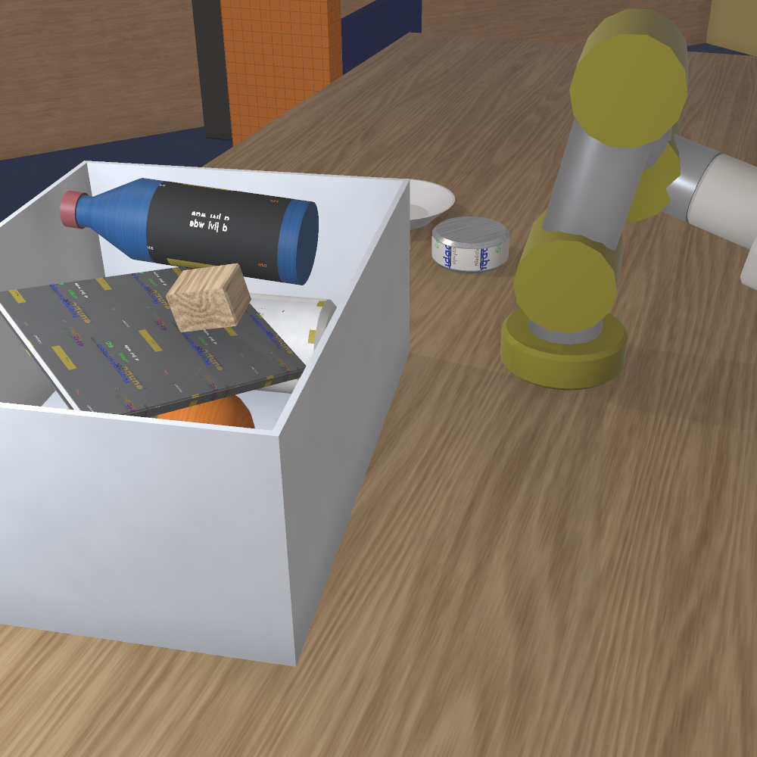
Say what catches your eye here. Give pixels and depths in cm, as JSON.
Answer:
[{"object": "can", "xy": [470, 244], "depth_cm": 109.8}, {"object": "block", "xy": [209, 297], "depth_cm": 75.0}]

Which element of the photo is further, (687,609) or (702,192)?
(702,192)

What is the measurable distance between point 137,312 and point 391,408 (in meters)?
0.235

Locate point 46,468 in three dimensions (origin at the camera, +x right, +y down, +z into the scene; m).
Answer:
(-0.190, 0.051, 0.589)

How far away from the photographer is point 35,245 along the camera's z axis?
855mm

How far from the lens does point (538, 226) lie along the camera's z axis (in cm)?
90.2

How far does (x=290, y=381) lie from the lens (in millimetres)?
861

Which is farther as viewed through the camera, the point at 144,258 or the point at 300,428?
the point at 144,258

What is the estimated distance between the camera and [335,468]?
2.270ft

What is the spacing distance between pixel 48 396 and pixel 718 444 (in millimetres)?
568

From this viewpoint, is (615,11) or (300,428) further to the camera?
(615,11)

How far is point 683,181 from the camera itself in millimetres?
885

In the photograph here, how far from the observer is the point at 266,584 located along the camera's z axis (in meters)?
0.601

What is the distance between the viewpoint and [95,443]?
57.2 centimetres

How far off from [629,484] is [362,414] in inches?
8.34

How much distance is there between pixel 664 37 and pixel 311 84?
174.8 cm

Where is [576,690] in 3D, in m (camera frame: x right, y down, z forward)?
(0.118, 0.186, 0.612)

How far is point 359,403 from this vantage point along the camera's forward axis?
75.4 cm
